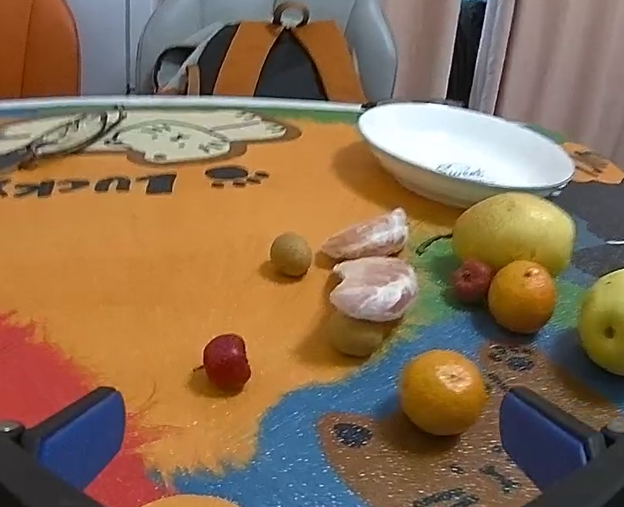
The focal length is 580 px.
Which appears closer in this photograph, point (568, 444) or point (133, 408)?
point (568, 444)

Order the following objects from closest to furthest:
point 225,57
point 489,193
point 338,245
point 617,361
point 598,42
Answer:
point 617,361, point 338,245, point 489,193, point 225,57, point 598,42

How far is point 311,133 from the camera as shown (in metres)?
0.582

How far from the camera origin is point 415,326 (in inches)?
12.64

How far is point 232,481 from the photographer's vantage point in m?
0.219

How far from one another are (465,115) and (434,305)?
0.306 metres

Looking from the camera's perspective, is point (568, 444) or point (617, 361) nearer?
point (568, 444)

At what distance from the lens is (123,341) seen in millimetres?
286

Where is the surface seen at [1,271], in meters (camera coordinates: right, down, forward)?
(-0.197, 0.011, 0.326)

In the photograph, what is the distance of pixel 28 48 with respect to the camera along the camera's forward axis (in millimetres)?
999

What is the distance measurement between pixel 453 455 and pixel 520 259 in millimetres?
142

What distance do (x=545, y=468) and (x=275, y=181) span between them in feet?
1.267

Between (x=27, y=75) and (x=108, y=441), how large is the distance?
1.111 m

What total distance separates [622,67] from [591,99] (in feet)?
0.615

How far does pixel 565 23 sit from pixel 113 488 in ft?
6.394

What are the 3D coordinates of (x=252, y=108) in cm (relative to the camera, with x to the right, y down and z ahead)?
(-6.9, -16.8, 64.6)

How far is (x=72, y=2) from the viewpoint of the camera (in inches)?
42.26

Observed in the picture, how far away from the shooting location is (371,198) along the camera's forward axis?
1.514ft

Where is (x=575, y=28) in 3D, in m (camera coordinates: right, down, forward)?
(0.897, -0.766, 1.696)

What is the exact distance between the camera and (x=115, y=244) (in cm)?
36.7

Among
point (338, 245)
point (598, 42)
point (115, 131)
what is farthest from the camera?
point (598, 42)

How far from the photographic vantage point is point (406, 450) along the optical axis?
24.2cm

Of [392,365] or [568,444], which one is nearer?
[568,444]
